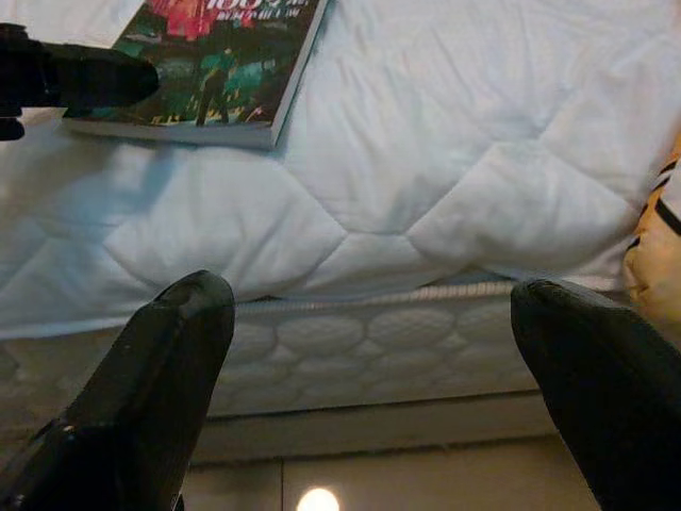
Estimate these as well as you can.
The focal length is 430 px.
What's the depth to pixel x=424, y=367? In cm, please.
Maybe 39.0 cm.
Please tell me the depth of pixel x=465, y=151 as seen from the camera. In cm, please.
26.7 cm or so.
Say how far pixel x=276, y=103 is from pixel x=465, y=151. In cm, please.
Roughly 12.1 cm in a straight line.
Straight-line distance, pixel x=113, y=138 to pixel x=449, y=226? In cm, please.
Straight line: 22.5 cm.
